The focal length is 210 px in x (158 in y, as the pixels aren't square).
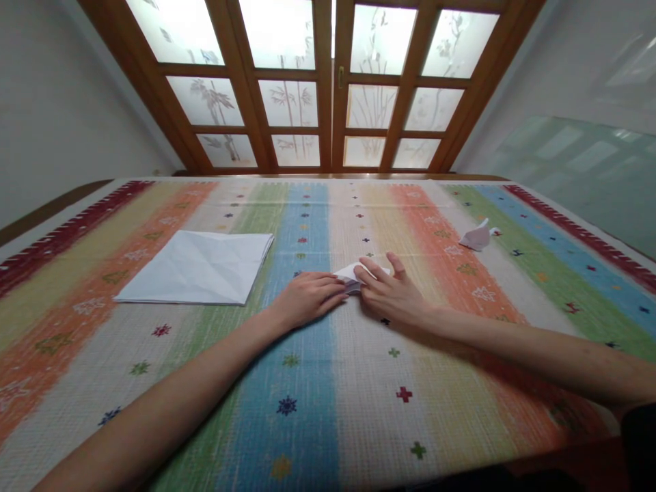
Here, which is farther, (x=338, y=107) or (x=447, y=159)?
(x=447, y=159)

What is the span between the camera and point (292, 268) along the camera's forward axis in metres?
0.430

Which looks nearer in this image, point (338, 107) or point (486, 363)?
point (486, 363)

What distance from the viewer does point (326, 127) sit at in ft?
5.892

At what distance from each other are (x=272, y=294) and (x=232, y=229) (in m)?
0.253

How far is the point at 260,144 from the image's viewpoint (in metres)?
1.939

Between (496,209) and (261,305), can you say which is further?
(496,209)

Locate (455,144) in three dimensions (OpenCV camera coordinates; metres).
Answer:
(1.205, -1.270, 1.941)

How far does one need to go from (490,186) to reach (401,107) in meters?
1.484

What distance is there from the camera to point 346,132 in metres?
1.841

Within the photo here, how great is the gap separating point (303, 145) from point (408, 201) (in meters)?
1.711

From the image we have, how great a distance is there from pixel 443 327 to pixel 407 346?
0.079 metres

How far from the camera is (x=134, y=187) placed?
687mm

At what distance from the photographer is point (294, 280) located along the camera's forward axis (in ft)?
1.128

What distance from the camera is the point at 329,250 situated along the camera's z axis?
0.467 metres

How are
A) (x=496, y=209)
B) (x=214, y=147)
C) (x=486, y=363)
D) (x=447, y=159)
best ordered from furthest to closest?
1. (x=447, y=159)
2. (x=214, y=147)
3. (x=496, y=209)
4. (x=486, y=363)

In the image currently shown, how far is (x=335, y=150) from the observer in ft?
6.574

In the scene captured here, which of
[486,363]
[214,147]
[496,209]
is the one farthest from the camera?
[214,147]

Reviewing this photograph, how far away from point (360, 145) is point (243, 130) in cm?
99.5

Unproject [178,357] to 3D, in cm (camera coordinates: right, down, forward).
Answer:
(-20.5, 20.5, 30.6)

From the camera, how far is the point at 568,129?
1.755 metres

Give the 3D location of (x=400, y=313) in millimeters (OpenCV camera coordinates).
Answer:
(102, 126, 289)

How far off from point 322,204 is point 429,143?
6.639ft
